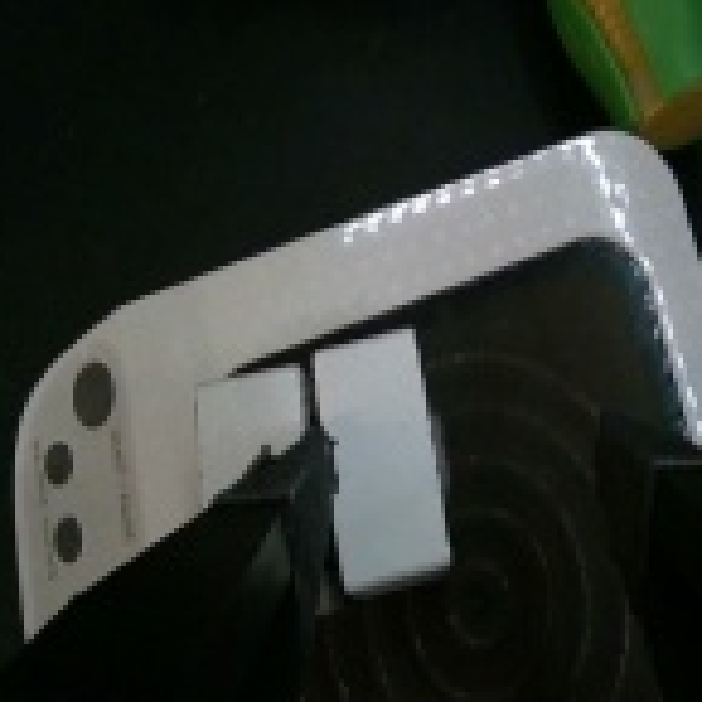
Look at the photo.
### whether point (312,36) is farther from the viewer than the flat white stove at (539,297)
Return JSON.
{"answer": true}

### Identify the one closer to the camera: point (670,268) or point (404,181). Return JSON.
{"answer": "point (670,268)"}

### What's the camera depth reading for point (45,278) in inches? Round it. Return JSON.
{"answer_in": 9}

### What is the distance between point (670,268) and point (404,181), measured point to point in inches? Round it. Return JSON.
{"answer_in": 3}

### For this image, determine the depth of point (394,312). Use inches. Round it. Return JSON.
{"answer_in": 7}

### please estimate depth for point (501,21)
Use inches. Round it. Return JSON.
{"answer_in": 9}

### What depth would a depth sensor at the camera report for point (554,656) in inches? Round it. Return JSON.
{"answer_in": 7}

